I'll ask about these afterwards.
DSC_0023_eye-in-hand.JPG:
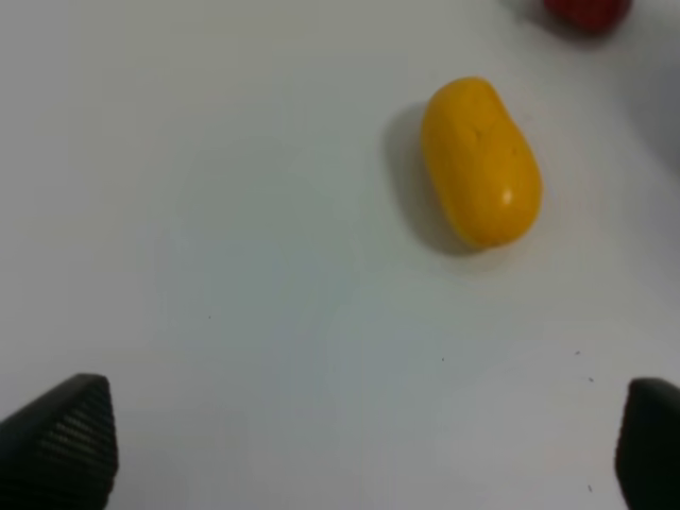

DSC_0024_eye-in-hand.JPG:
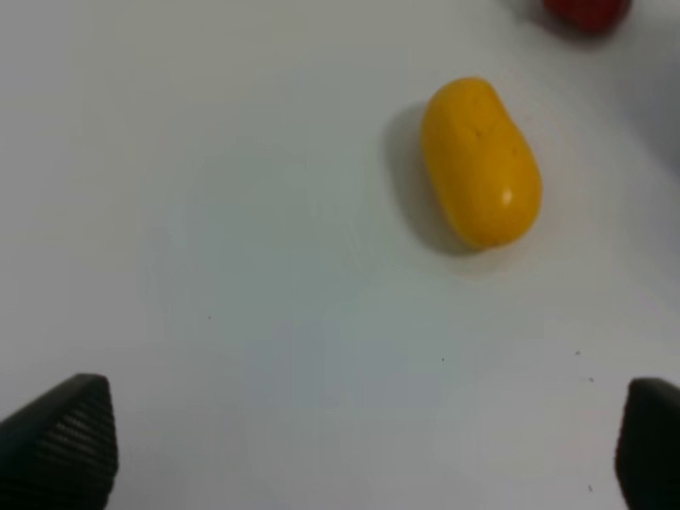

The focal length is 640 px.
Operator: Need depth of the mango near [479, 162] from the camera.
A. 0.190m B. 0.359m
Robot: B
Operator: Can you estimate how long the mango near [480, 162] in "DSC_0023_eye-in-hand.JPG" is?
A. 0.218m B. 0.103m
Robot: B
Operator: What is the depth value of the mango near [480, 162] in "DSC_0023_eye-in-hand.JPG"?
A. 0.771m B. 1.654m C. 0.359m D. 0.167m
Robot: C
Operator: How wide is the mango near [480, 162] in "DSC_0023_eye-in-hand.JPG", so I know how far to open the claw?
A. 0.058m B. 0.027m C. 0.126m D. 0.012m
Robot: A
